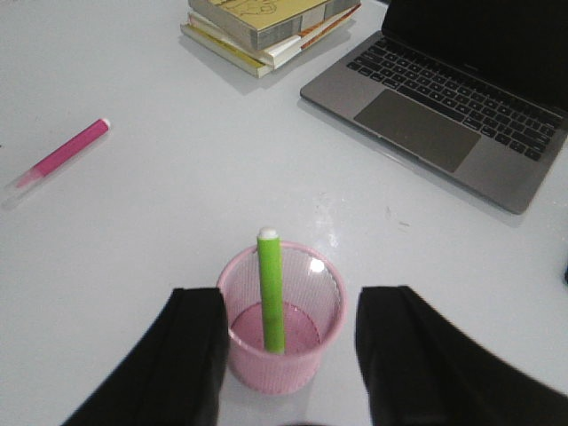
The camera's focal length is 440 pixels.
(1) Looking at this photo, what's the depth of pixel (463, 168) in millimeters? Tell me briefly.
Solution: Around 505 mm.
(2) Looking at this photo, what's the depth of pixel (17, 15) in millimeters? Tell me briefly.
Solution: Around 646 mm.
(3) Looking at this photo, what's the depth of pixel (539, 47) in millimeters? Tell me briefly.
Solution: Around 563 mm.
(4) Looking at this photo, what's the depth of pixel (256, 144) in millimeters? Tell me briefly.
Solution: Around 518 mm.
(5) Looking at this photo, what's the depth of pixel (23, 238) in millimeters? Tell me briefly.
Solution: Around 418 mm.
